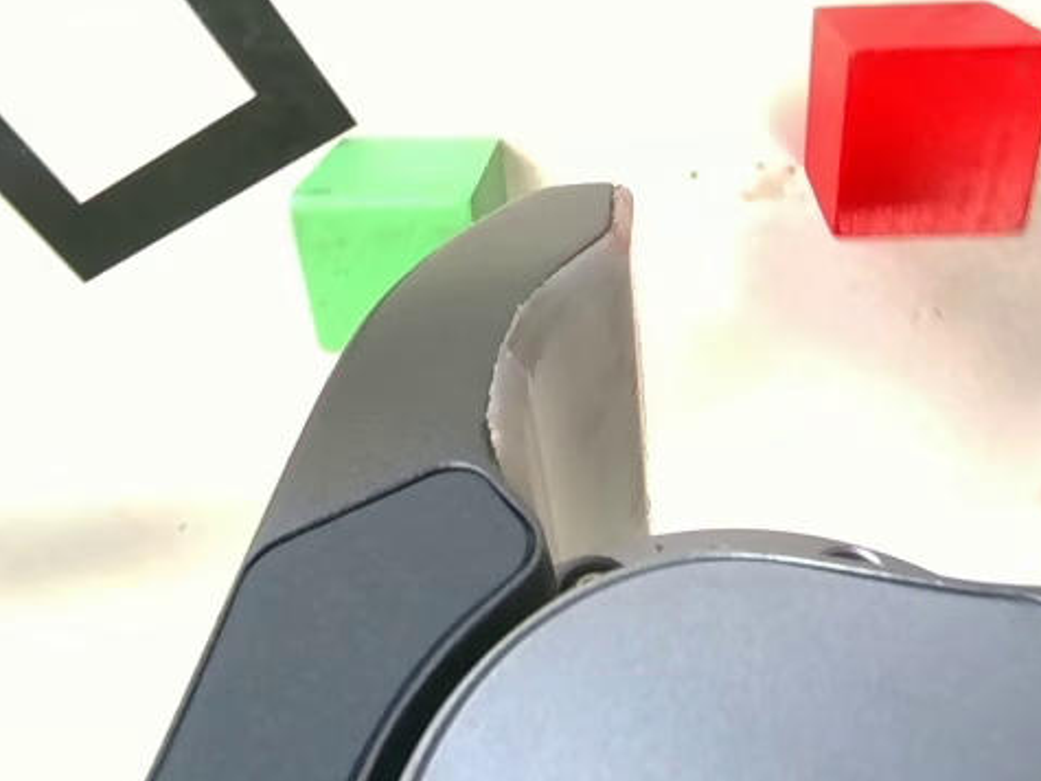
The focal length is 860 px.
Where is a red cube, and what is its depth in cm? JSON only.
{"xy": [928, 95], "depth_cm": 16.5}
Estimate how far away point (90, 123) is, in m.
0.22
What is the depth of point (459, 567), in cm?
6.6
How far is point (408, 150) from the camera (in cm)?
20.7
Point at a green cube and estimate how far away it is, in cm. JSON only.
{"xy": [382, 200], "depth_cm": 18.1}
